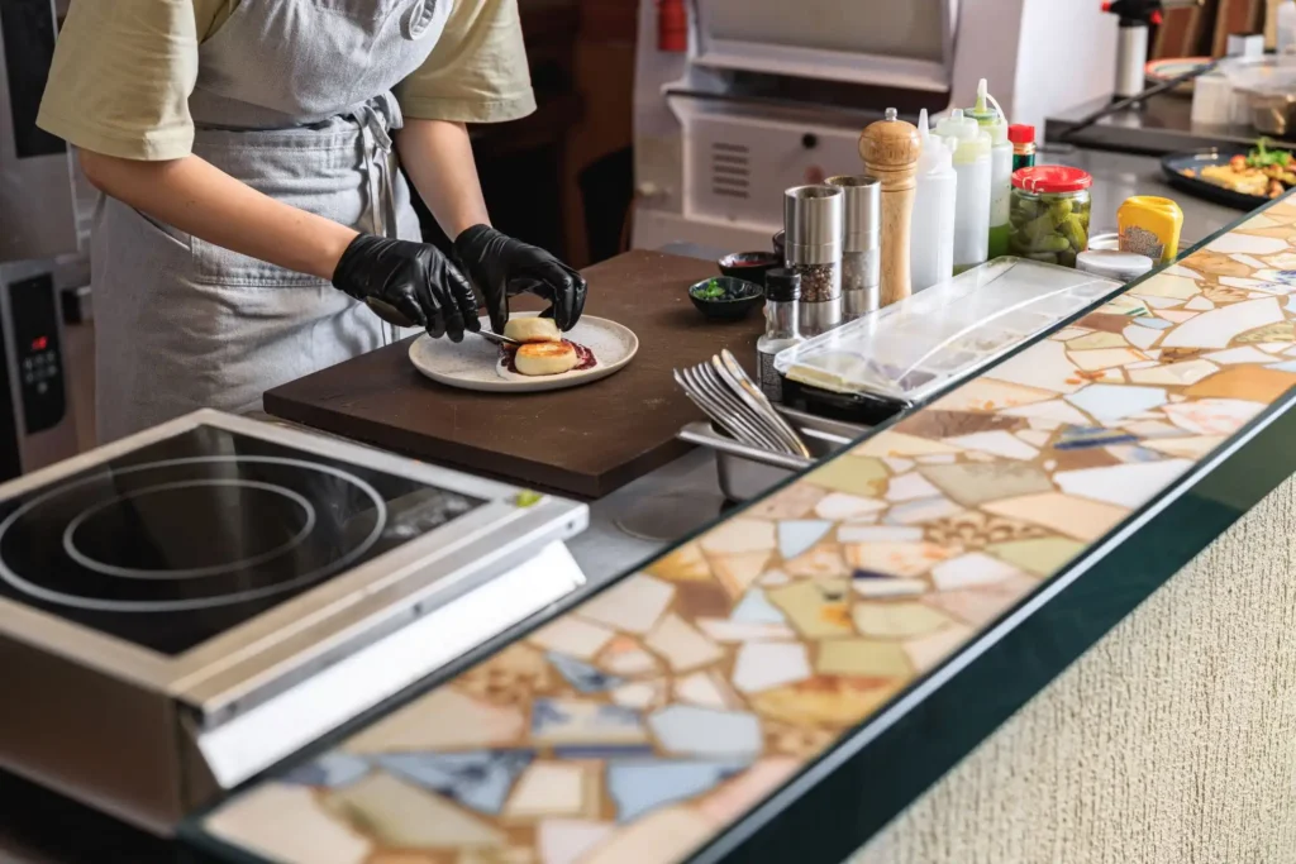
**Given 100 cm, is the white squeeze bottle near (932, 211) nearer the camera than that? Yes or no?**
No

